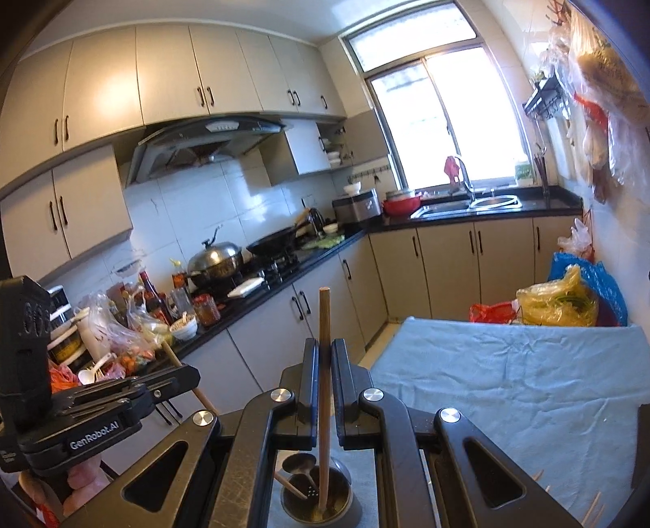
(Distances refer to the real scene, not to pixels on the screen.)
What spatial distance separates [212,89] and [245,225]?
2.958 ft

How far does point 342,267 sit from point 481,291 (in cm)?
89.0

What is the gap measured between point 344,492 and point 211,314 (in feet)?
2.645

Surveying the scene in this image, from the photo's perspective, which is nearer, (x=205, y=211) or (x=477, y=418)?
(x=477, y=418)

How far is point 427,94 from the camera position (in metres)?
1.442

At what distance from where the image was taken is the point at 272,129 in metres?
1.160

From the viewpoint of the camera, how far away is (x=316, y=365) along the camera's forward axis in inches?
3.86

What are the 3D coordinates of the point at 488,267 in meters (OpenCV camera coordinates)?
(0.982, -0.078, 1.213)

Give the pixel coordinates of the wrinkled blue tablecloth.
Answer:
(508,377)

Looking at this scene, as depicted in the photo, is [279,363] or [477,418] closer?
[477,418]

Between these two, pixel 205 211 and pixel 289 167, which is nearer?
pixel 205 211

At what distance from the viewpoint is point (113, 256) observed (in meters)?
0.948

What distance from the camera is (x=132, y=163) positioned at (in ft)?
2.456

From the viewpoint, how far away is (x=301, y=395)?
78 mm

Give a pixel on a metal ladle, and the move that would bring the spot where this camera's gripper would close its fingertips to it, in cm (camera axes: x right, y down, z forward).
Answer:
(299, 463), offset (-2.5, 17.0, 9.5)

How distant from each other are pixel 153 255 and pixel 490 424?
148.0 centimetres

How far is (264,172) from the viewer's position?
1666 millimetres

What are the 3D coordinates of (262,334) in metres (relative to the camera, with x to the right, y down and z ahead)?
(-0.248, 0.231, 1.030)

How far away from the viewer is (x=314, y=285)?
1.273 metres
